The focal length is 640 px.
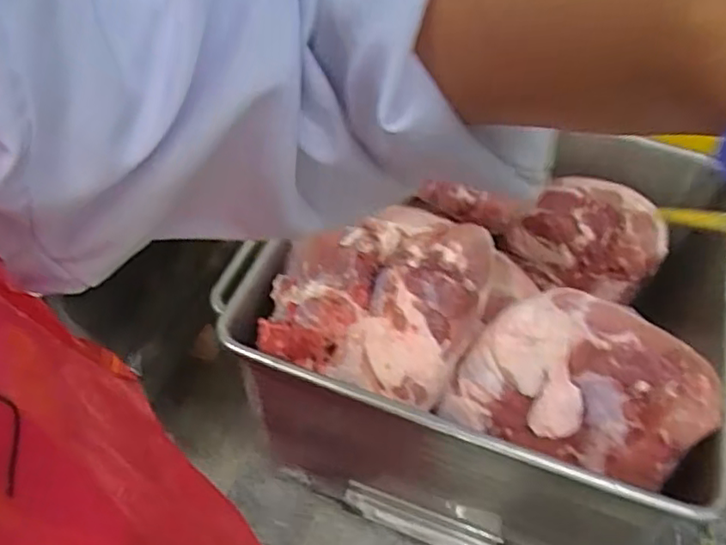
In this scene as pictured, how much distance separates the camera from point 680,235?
3.966ft

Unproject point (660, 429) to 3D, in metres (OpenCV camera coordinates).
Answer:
(0.367, 0.193, 0.769)

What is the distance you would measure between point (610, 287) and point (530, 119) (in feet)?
3.254

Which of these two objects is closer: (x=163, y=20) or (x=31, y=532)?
(x=31, y=532)

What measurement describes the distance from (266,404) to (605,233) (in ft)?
2.109

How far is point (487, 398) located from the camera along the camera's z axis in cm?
84.3

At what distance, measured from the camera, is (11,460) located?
196 millimetres

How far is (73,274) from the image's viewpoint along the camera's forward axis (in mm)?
313

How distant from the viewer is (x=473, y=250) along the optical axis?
84.1 centimetres

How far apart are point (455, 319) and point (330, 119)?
1.983ft

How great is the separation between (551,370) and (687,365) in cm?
16.8

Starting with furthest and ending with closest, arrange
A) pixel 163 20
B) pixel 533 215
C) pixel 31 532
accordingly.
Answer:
pixel 533 215
pixel 163 20
pixel 31 532

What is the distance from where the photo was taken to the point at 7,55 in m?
0.187

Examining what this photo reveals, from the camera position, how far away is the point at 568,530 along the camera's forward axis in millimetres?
916

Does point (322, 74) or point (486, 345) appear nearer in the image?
point (322, 74)

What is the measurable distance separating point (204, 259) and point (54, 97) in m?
1.171

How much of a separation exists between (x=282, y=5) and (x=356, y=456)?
2.824 ft

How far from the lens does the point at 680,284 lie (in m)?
1.311

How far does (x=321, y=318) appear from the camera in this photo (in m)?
0.868

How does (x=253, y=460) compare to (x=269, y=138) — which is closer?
(x=269, y=138)

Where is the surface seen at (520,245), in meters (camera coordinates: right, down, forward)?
(0.295, -0.050, 1.188)

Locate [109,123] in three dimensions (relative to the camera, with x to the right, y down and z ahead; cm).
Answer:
(-9.0, -5.3, 23.1)

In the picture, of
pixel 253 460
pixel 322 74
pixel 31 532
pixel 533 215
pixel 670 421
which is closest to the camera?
pixel 31 532
